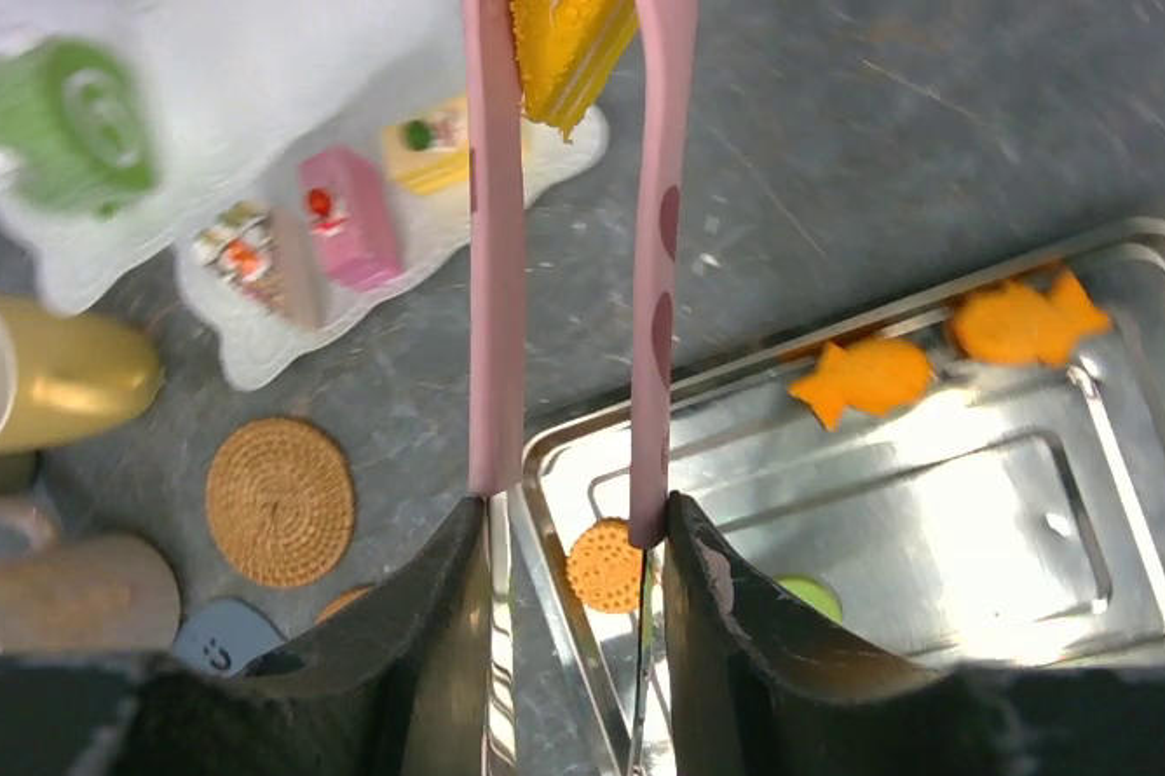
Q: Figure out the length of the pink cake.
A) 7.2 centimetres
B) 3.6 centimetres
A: A)
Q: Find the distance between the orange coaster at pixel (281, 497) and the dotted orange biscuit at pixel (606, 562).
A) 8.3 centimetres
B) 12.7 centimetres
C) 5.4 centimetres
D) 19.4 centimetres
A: D)
